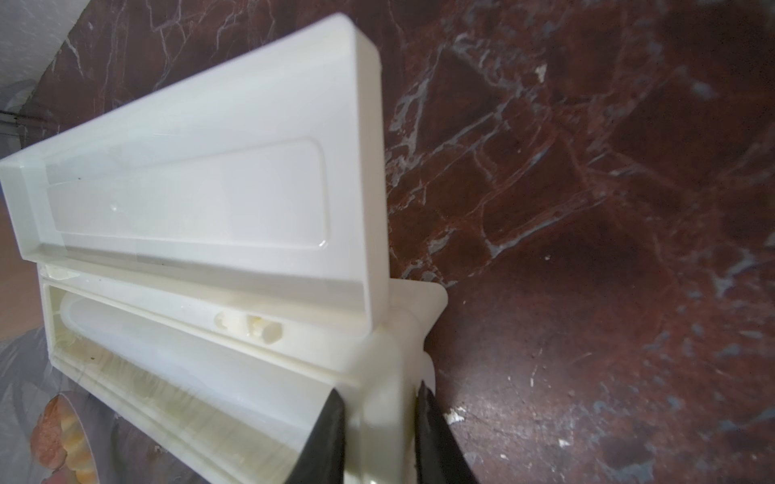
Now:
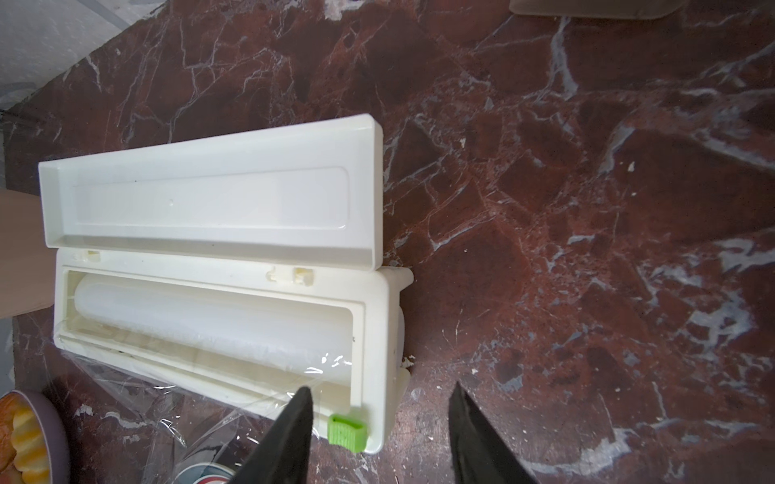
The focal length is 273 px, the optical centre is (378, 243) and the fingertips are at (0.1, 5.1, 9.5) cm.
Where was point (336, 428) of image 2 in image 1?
out of view
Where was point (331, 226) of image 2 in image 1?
[305, 243]
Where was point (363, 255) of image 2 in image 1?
[351, 293]
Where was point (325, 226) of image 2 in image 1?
[297, 243]
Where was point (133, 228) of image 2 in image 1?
[91, 238]
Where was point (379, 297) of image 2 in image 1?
[384, 371]
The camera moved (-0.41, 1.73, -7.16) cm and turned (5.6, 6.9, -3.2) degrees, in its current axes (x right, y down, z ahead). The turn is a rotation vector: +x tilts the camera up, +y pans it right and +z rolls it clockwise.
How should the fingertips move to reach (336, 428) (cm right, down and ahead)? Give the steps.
In image 1: out of view, so can't triangulate
Depth by eye ≈ 14.3 cm
Right of the camera ≈ -2.2 cm
Down from the camera ≈ 9.1 cm
Offset = (right, down, depth) - fingertips = (-2.2, 9.1, 14.3) - (0.1, 5.1, 9.5) = (-2.3, 4.0, 4.8) cm
Between the fingers? no
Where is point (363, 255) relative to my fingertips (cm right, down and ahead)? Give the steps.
In image 1: (351, 293)
Lens distortion: small
Corrected for the turn = (351, 293) rotated by (-5.6, -6.9, 3.2) degrees = (313, 320)
Shift in y = 320 - 255 = 65 px
Pixels from centre = 320 - 243 = 77 px
Depth = (focal length * move down - pixels from centre * move ahead) / shift = (273 * 1.73 - 77 * (-7.16)) / 65 = (472.29 - (-551.32)) / 65 = 1023.61 / 65 = 15.7 cm
Right of the camera = (x - centre x) * depth / focal length = (363 - 378) * 15.7 / 273 = -0.9 cm
Down from the camera = (y - centre y) * depth / focal length = (255 - 243) * 15.7 / 273 = 0.7 cm
Offset = (right, down, depth) - fingertips = (-0.9, 0.7, 15.7) - (0.1, 5.1, 9.5) = (-1.0, -4.4, 6.2) cm
Between the fingers? no
